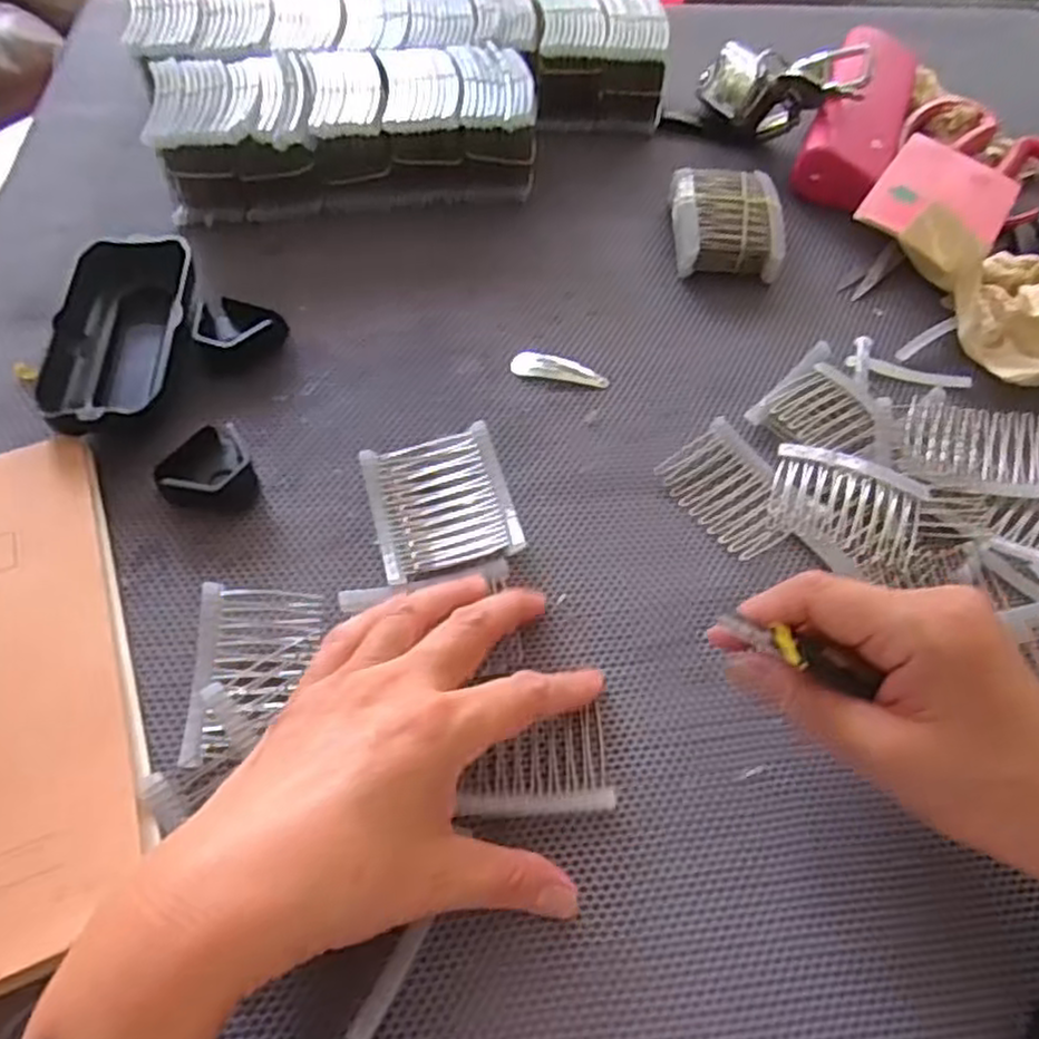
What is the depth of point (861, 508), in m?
0.345
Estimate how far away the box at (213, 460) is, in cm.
34.1
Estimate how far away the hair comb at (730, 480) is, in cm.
35.9
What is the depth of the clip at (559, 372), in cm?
38.9
